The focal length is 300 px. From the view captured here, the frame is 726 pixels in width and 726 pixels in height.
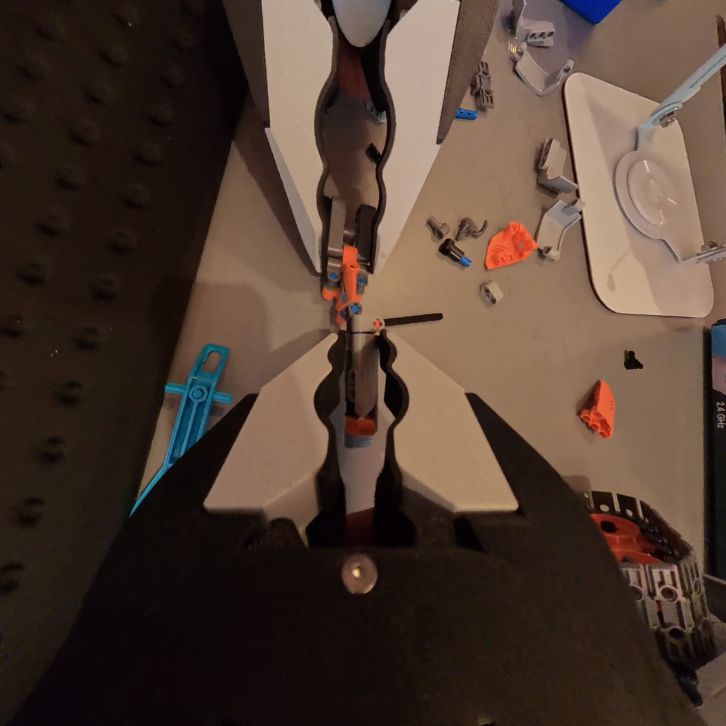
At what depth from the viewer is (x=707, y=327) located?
299mm

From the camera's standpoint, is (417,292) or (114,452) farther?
(417,292)

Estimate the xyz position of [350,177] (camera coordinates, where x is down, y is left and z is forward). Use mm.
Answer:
(-119, 8, 194)

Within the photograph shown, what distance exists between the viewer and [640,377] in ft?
0.85

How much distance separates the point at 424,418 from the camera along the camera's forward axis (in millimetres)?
85

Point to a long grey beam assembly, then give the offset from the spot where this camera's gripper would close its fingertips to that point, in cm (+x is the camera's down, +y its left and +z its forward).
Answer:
[363, 385], offset (2.5, 0.0, -1.1)

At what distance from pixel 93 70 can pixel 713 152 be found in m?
0.57

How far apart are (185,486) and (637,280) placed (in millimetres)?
359

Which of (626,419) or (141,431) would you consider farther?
(626,419)

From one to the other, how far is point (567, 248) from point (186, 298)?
281 mm

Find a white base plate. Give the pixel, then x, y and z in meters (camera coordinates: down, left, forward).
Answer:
[628,196], at (-0.148, -0.237, 0.272)

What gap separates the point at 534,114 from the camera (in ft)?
0.85

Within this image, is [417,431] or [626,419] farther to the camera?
[626,419]

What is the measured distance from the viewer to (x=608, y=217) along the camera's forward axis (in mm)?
267

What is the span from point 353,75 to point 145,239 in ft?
0.44

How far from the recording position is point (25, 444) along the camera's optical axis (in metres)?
0.11

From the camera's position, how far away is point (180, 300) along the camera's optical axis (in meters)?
0.15

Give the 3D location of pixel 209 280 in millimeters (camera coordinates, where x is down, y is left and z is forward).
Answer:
(-44, 80, 160)

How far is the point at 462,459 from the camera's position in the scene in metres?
0.07
